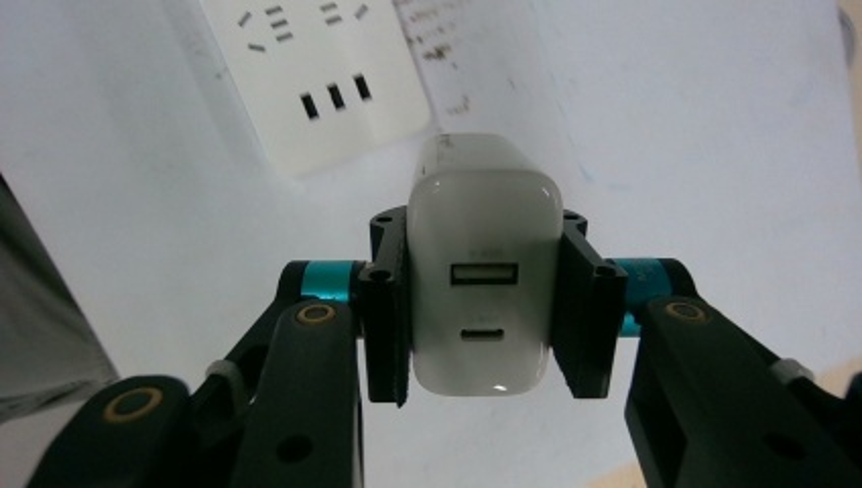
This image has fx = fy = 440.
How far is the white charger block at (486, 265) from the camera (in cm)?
9.3
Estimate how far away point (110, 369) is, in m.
0.254
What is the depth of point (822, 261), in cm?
31.6
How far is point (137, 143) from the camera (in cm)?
23.4
